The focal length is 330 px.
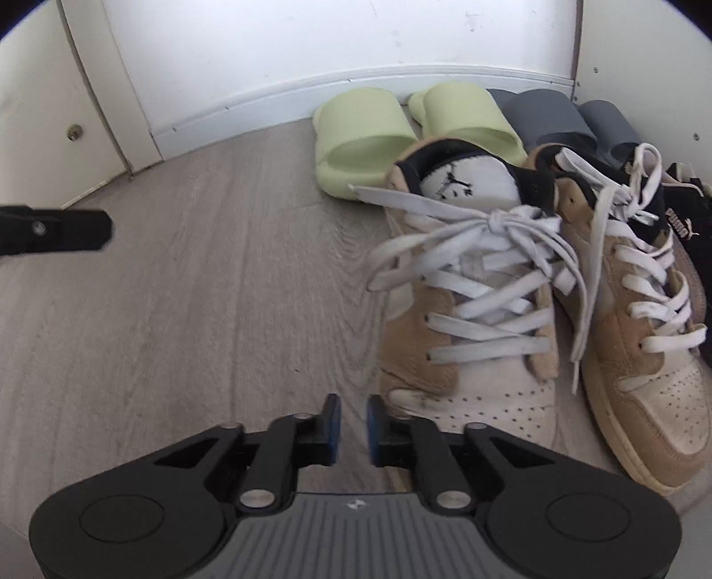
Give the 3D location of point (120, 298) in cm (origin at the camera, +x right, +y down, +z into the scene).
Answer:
(-24.2, -2.0, 27.8)

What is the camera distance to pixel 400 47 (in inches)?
14.13

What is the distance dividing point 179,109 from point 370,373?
0.493m

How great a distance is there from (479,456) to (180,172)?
51.0 cm

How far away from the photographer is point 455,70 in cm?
38.4

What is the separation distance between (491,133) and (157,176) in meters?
0.473

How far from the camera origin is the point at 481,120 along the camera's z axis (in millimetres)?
265

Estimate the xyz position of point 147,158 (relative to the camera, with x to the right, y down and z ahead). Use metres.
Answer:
(-0.355, -0.270, 0.434)

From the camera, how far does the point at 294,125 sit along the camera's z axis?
1.410ft

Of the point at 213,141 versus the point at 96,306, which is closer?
the point at 96,306

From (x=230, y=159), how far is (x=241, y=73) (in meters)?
0.141

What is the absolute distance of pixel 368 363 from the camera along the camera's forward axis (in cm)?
20.9

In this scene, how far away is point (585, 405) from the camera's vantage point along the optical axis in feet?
0.564

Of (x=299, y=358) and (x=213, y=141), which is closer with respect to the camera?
(x=299, y=358)

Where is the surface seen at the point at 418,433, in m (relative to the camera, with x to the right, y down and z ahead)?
(0.016, 0.030, 0.081)

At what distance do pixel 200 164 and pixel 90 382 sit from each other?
33.8 cm

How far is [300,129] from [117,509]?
0.486 m

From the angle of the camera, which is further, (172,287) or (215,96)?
(215,96)

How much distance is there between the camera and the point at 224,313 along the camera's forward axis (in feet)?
0.811

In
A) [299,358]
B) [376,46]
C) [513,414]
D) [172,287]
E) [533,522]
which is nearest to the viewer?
[533,522]

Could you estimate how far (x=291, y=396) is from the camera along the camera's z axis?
202 mm

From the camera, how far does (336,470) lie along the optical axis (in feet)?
0.564

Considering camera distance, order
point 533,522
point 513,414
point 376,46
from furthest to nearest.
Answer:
1. point 376,46
2. point 513,414
3. point 533,522
